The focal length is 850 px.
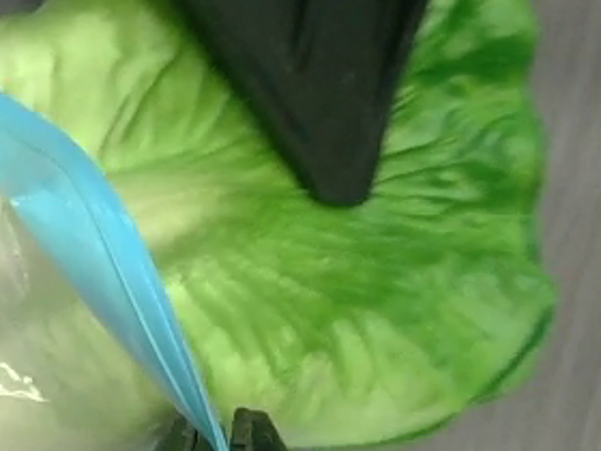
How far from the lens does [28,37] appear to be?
158mm

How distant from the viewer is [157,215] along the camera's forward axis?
0.17m

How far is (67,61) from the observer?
15.9 cm

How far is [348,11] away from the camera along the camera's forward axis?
0.17m

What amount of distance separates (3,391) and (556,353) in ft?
0.95

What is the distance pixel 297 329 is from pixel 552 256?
0.877 ft

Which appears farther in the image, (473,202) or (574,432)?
(574,432)

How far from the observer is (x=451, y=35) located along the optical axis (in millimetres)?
191

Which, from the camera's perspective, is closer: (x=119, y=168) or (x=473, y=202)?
(x=119, y=168)

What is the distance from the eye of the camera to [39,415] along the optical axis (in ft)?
0.52

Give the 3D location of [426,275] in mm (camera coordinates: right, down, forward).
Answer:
(27, 11, 185)

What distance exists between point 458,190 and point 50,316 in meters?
0.10

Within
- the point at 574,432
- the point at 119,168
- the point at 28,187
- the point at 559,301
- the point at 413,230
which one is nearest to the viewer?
the point at 28,187

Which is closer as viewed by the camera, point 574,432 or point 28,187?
point 28,187

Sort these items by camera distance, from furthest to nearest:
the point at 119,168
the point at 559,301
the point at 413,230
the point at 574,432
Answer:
the point at 559,301 > the point at 574,432 > the point at 413,230 > the point at 119,168

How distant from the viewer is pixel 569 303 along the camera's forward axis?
398 millimetres

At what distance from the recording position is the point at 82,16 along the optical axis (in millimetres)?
161

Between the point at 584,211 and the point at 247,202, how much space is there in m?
0.28

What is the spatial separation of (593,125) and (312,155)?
29.7cm

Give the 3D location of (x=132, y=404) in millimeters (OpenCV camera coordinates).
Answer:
(-32, 34, 156)

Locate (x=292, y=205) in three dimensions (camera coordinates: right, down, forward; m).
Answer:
(-0.002, -0.004, 0.185)

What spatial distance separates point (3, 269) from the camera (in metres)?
0.15

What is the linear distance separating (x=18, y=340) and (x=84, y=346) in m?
0.01
